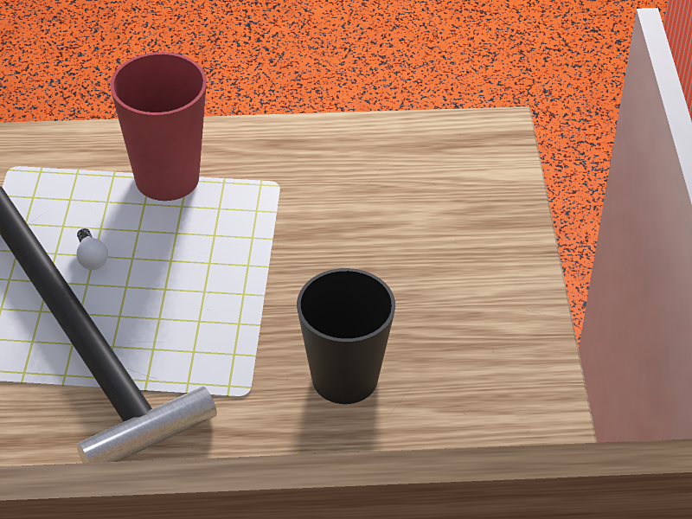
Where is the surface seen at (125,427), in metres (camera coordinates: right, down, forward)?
(-0.172, 0.131, 1.314)

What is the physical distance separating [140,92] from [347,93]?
4.958ft

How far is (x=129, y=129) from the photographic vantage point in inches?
57.54

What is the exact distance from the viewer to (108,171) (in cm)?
155.1

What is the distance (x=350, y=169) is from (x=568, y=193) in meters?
1.324

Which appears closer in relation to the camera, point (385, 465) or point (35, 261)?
point (385, 465)

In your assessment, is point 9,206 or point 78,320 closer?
point 78,320

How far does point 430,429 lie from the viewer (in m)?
1.352

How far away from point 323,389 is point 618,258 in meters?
0.438

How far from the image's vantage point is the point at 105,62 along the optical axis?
3051 millimetres

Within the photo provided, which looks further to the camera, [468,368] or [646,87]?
[646,87]

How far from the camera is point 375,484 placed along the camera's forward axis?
80.9 centimetres

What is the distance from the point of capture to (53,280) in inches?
55.98

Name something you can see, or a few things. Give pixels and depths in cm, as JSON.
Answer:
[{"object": "bulb", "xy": [91, 251], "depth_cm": 144.6}]

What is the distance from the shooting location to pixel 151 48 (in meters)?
3.079

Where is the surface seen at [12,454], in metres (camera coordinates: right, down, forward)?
(-0.263, 0.154, 1.330)

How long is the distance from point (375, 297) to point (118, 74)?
0.318 m

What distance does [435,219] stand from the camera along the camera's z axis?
151.5 cm
